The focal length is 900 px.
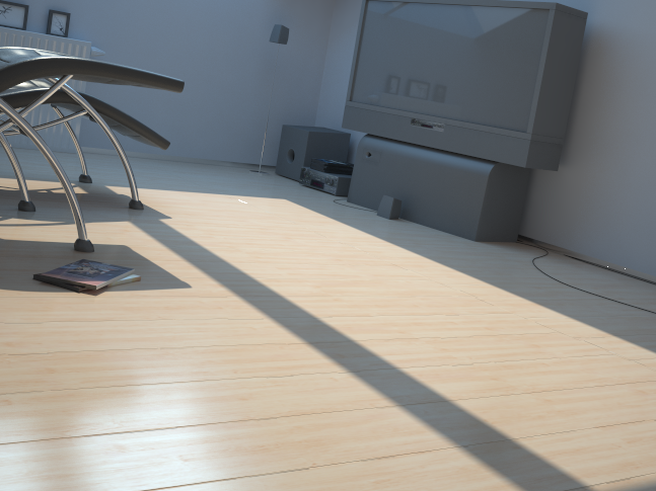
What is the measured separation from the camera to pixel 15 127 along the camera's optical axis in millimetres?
3384

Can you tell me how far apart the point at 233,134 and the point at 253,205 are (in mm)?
2026

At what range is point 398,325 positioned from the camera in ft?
10.1

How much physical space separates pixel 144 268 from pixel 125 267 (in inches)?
6.2

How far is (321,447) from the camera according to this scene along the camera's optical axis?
6.39 ft

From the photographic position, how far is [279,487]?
1.73 metres

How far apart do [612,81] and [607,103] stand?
0.13m

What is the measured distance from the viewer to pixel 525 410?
2.40 meters

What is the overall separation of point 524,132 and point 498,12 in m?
0.77

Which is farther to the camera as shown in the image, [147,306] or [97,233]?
[97,233]

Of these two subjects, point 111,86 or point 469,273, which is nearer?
point 469,273

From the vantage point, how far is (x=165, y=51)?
267 inches

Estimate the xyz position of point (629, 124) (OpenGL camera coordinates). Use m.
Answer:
(1.72, 0.69, -5.02)

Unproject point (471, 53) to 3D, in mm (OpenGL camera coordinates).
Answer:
(888, 1188, -5462)

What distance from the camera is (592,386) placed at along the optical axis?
273 centimetres

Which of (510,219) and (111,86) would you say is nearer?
(510,219)

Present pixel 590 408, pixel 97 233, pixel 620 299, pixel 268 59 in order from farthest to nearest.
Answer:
pixel 268 59
pixel 620 299
pixel 97 233
pixel 590 408

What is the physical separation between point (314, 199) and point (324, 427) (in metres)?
4.08

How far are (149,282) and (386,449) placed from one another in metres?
1.39

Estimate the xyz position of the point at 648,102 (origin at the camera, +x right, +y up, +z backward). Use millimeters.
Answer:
(1792, 798, -4920)

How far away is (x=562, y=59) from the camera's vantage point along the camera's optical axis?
5105mm

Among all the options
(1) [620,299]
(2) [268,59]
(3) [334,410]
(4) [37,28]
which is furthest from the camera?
(2) [268,59]

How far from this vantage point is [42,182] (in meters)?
4.92
